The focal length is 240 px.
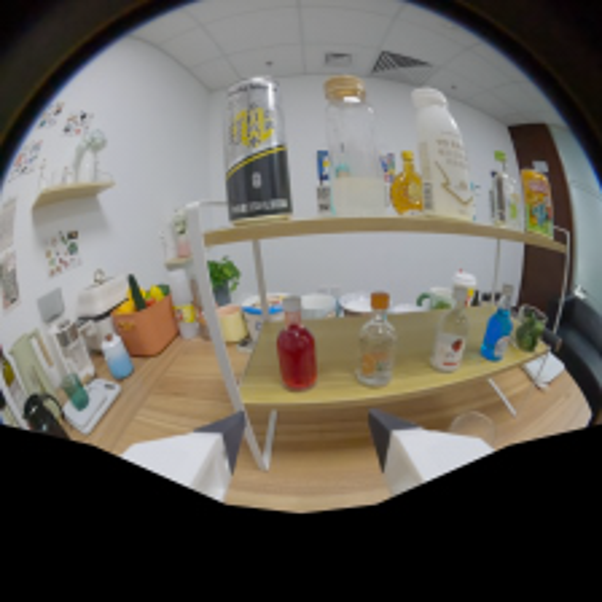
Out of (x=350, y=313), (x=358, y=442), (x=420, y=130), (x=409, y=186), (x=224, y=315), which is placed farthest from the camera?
(x=224, y=315)

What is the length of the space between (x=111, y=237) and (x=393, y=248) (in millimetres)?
2059

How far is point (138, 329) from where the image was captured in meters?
0.540

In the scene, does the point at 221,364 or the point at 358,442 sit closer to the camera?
the point at 221,364

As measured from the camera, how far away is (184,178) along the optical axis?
1344mm

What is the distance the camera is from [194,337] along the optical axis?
0.700 m

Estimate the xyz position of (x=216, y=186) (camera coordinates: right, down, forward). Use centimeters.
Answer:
(-74.6, -102.2, 179.4)

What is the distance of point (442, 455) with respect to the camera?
6.1cm

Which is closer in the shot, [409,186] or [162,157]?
[409,186]

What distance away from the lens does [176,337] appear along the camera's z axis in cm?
71.1

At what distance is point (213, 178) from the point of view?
1.765 m

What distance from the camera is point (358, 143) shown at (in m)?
0.151

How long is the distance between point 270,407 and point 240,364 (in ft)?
1.174

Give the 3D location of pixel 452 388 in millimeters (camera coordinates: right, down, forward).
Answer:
(172, 97, 213)

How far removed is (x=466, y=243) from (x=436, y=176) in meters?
2.362

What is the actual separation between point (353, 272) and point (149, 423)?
192.3 cm

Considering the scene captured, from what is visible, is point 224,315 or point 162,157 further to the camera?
point 162,157

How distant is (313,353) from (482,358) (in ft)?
0.751

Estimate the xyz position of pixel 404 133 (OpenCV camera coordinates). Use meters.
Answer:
(0.939, -1.546, 1.547)

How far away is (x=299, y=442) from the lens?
33.5cm

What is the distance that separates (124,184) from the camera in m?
0.773

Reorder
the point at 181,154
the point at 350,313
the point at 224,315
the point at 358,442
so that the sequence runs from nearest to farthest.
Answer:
the point at 358,442
the point at 350,313
the point at 224,315
the point at 181,154

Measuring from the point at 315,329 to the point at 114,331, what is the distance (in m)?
0.638
